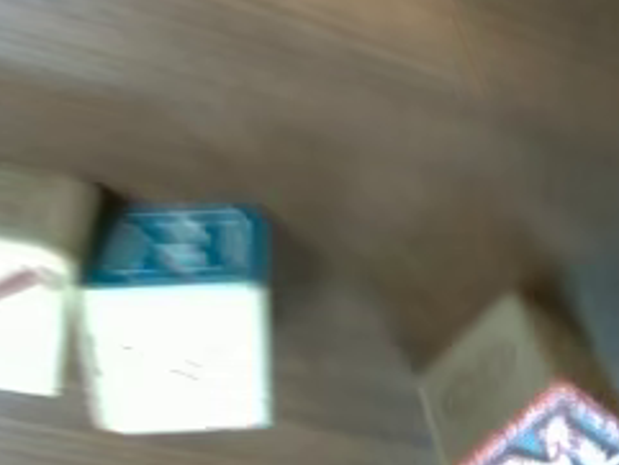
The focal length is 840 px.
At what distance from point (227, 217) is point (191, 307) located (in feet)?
0.091

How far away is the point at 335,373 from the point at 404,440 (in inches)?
1.01

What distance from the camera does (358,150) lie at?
15.8 cm

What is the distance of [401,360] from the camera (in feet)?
0.597

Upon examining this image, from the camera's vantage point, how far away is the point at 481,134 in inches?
6.24

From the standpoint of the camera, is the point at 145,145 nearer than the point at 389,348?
Yes

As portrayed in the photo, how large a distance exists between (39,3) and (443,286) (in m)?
0.095

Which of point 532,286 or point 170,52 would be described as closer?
point 170,52

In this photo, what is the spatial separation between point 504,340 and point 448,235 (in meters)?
0.024

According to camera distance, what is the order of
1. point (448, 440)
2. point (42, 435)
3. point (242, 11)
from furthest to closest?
point (42, 435) > point (448, 440) > point (242, 11)

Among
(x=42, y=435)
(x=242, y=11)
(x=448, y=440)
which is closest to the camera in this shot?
(x=242, y=11)

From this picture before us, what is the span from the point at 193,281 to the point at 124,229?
2.4cm

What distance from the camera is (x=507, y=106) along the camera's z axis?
0.156 m

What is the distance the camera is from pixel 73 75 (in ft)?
0.486

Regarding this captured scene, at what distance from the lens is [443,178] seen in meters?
0.162

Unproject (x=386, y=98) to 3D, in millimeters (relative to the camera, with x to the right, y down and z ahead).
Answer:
(14, -25, 154)

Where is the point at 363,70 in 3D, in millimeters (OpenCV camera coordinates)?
(10, -29, 151)

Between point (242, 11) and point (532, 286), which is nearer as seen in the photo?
point (242, 11)

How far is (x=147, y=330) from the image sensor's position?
139mm

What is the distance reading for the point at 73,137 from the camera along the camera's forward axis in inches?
6.04

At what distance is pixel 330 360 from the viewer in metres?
0.181

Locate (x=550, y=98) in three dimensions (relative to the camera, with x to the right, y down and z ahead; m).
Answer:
(0.045, -0.025, 0.156)
